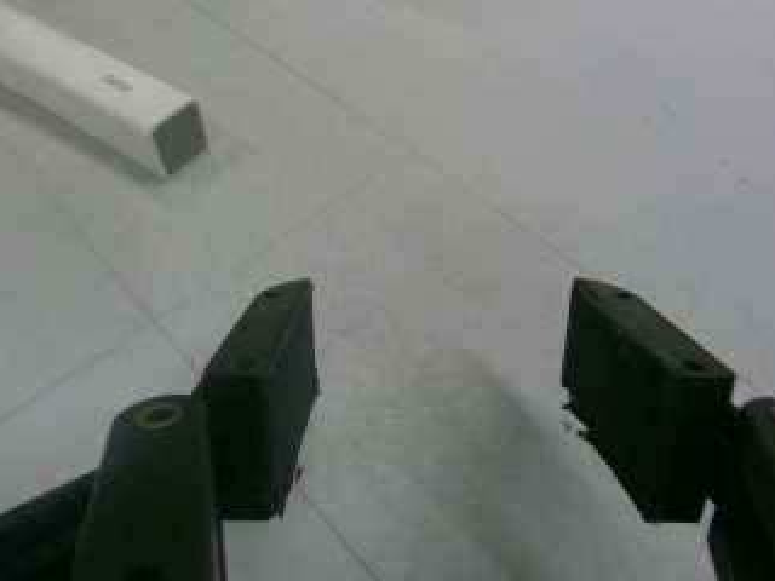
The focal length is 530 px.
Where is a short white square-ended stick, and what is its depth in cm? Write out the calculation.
Location: (76, 83)
Edges: (60, 116), (94, 49)
Apparent size = √((94 − 60)² + (116 − 49)²) = 75 px
Real size ≈ 2.3 cm
Distance from the camera = focal length × real size / apparent size = 530 × 2.3 / 75 = 16.3 cm
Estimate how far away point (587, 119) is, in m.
0.184
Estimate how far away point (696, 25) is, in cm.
22.5
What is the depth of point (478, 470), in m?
0.114
